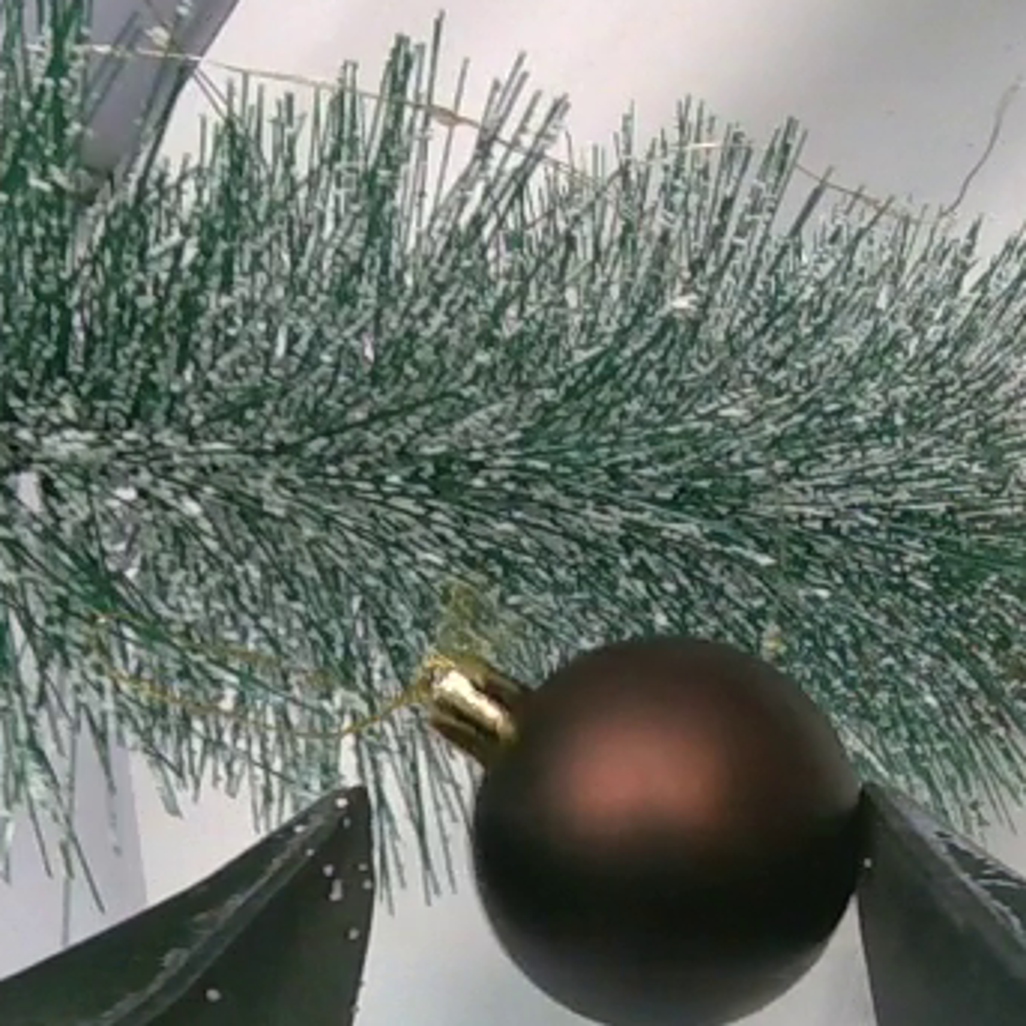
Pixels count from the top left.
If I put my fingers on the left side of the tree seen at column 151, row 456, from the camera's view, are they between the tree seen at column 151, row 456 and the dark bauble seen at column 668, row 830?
no

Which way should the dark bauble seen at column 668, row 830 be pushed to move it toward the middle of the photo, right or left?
left

